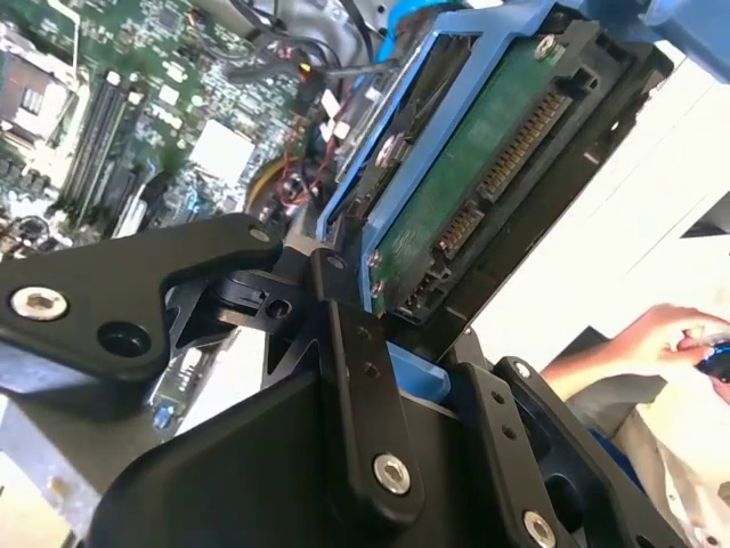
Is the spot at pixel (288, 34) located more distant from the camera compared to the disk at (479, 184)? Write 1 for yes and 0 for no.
1
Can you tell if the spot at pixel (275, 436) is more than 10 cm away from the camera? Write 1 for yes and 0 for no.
0
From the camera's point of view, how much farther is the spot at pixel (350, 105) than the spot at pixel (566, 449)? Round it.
24 cm.
